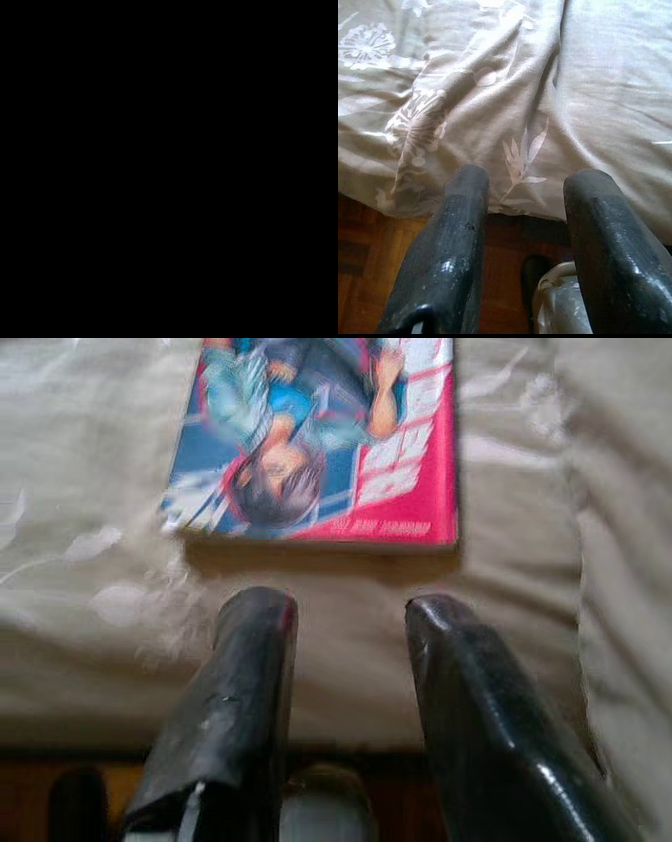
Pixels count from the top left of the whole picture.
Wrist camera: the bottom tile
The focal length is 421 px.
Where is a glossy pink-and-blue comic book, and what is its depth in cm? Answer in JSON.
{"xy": [322, 436], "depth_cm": 23.5}
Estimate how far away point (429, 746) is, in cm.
8.6
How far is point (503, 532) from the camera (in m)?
0.21
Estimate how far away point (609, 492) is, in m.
0.17
